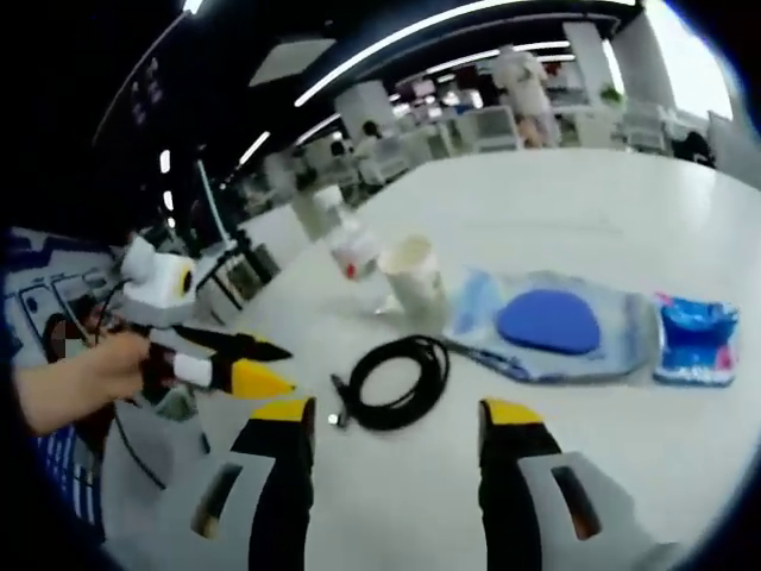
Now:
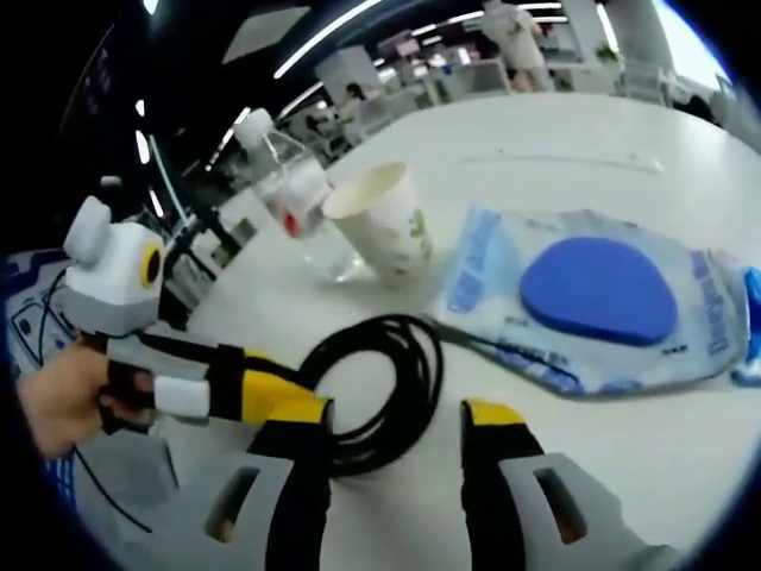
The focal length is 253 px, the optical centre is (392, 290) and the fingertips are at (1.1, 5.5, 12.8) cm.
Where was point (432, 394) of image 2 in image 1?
[441, 380]
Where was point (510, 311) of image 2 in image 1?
[490, 333]
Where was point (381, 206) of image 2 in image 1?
[417, 269]
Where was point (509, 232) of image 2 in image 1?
[494, 287]
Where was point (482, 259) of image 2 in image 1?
[475, 303]
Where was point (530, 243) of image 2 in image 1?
[507, 293]
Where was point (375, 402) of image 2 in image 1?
[404, 387]
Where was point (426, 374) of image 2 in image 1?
[438, 369]
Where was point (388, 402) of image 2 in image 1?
[414, 387]
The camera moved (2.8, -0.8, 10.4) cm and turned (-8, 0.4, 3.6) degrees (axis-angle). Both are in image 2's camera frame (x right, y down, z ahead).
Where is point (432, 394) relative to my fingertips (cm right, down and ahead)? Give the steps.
In image 1: (441, 380)
Lens distortion: small
Without the rotation = (441, 380) rotated by (8, -0.4, -3.6) degrees = (442, 339)
Parallax in y = 339 - 394 = -55 px
Pixels from centre = 339 - 290 = 49 px
Depth = (focal length * move down - pixels from centre * move ahead) / parallax = (253 * (-0.8) - 49 * 10.4) / (-55) = (-202.4 - 509.6) / (-55) = -712 / (-55) = 12.9 cm
Right of the camera: about 2.2 cm
Down from the camera: about 5.7 cm
From the fingertips = (right, down, depth) - fingertips = (2.2, 5.7, 12.9) - (1.1, 5.5, 12.8) = (1.1, 0.2, 0.1) cm
Would closing now pinch that exact spot? yes
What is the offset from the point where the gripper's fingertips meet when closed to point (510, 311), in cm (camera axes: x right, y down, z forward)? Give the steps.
In image 1: (490, 333)
Lens distortion: small
Without the rotation = (490, 333) rotated by (8, -0.4, -3.6) degrees = (488, 291)
Parallax in x = 488 - 510 = -22 px
Pixels from centre = 488 - 392 = 96 px
Depth = (focal length * move right - pixels from centre * move ahead) / parallax = (253 * 2.8 - 96 * 10.4) / (-22) = (708.4 - 998.4) / (-22) = -290 / (-22) = 13.2 cm
Right of the camera: about 6.7 cm
Down from the camera: about 1.2 cm
From the fingertips = (right, down, depth) - fingertips = (6.7, 1.2, 13.2) - (1.1, 5.5, 12.8) = (5.6, -4.3, 0.4) cm
Would closing now pinch that exact spot? no
